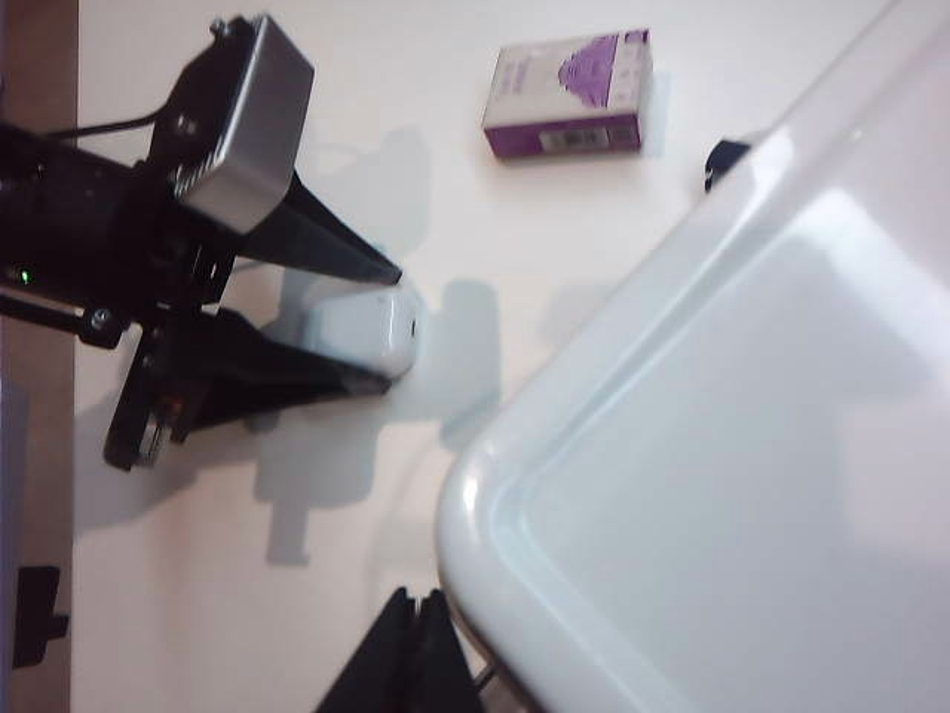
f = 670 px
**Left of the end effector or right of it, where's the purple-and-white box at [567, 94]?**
Right.

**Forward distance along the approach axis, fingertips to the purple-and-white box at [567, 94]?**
27.0 centimetres.

